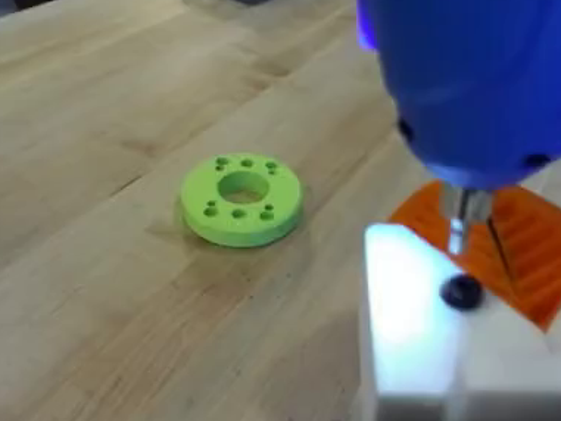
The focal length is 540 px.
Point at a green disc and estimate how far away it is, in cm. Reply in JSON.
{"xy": [242, 190], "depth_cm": 41.7}
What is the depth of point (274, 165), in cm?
42.3
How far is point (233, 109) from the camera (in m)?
0.515
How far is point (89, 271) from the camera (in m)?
0.345
